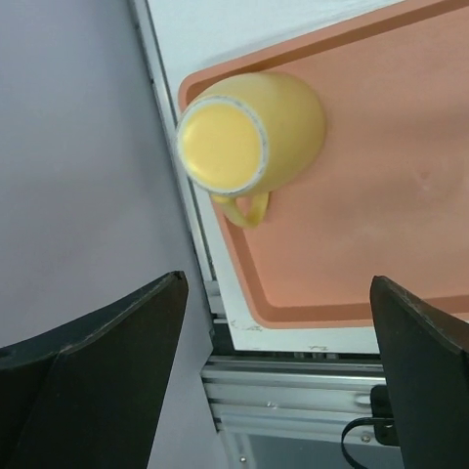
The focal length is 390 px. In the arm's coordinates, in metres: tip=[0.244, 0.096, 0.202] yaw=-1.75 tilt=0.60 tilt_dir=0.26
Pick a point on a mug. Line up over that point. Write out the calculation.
Mug: pixel (253, 129)
Spot straight below the gripper: (348, 188)
Gap right in the picture ~ -0.036 m
Gap up in the picture ~ 0.051 m
Picture right, in the arm's axes = (cos(yaw), sin(yaw)) = (cos(-1.75), sin(-1.75)) = (-0.178, -0.984)
Picture up, in the arm's axes = (-sin(yaw), cos(yaw)) = (0.984, -0.178)
Move = gap right * picture right + gap up * picture up = -0.036 * (-0.178, -0.984) + 0.051 * (0.984, -0.178) = (0.057, 0.026) m
Target = tip + move = (0.244, 0.096) + (0.057, 0.026) = (0.301, 0.122) m
Length of the move = sqrt(0.057**2 + 0.026**2) = 0.063 m
Already lined up (within 0.02 m)? 0.063 >= 0.02, so no
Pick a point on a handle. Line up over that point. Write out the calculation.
Handle: pixel (237, 217)
Spot straight below the gripper: (348, 188)
Gap right in the picture ~ -0.066 m
Gap up in the picture ~ -0.011 m
Picture right, in the arm's axes = (cos(yaw), sin(yaw)) = (cos(-1.75), sin(-1.75)) = (-0.178, -0.984)
Picture up, in the arm's axes = (-sin(yaw), cos(yaw)) = (0.984, -0.178)
Move = gap right * picture right + gap up * picture up = -0.066 * (-0.178, -0.984) + (-0.011) * (0.984, -0.178) = (0.001, 0.067) m
Target = tip + move = (0.244, 0.096) + (0.001, 0.067) = (0.245, 0.163) m
Length of the move = sqrt(0.001**2 + 0.067**2) = 0.067 m
Already lined up (within 0.02 m)? 0.067 >= 0.02, so no
